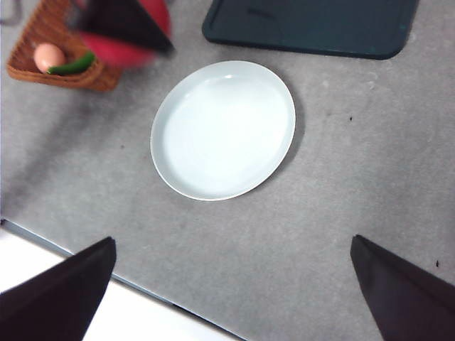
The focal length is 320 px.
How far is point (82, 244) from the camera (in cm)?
41.4
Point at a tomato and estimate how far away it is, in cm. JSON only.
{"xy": [117, 50], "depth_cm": 26.9}
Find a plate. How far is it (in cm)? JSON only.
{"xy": [224, 129], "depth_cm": 40.1}
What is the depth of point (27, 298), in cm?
8.0
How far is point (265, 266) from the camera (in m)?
0.332
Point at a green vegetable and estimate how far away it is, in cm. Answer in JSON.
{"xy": [72, 65], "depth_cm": 46.2}
